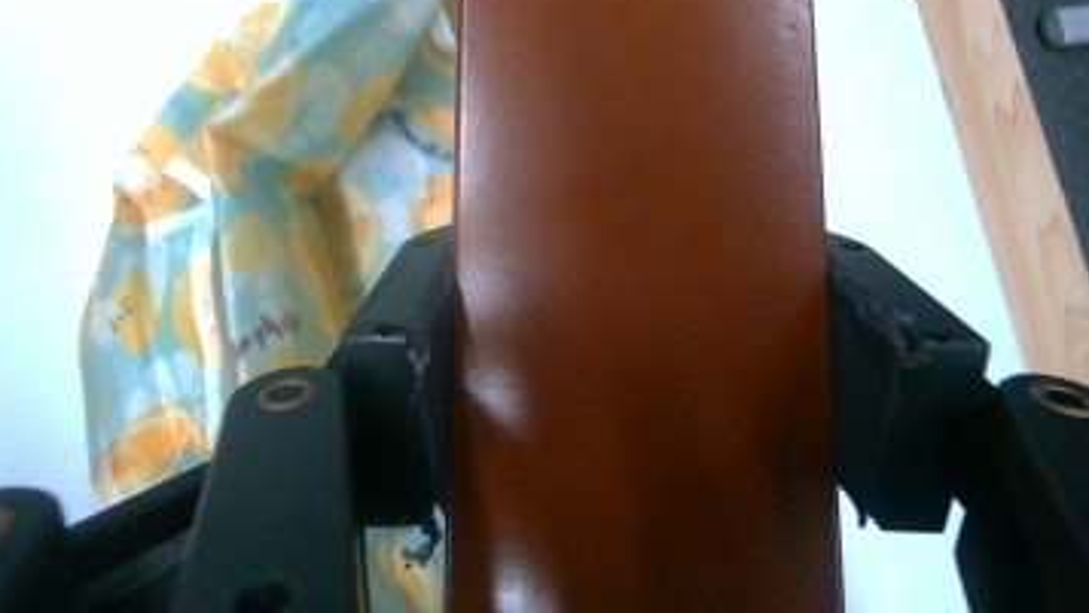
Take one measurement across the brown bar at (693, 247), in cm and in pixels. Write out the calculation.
Real size: about 4.3 cm
Edges: (459, 247), (822, 247)
Apparent size = 822 - 459 = 363 px
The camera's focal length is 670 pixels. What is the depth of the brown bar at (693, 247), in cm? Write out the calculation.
Depth = focal length * real size / apparent size = 670 * 4.3 / 363 = 7.9 cm
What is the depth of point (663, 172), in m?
0.079
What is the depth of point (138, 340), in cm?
23.6
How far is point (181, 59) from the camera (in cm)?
26.2
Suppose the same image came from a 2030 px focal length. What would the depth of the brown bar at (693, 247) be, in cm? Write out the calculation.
Depth = focal length * real size / apparent size = 2030 * 4.3 / 363 = 24.0 cm
